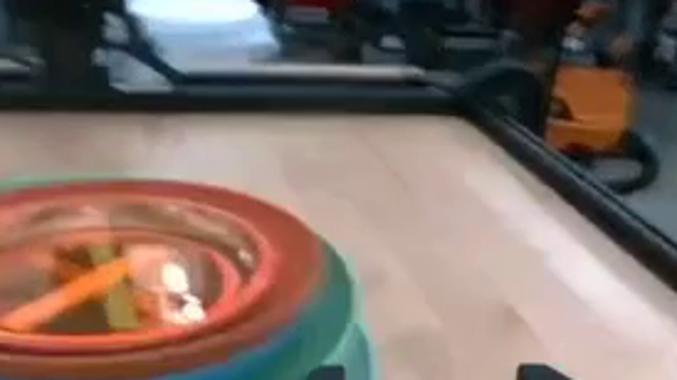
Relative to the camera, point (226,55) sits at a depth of 2.49 m.
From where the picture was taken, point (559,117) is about 3.13 m away.
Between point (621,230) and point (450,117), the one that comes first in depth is point (621,230).
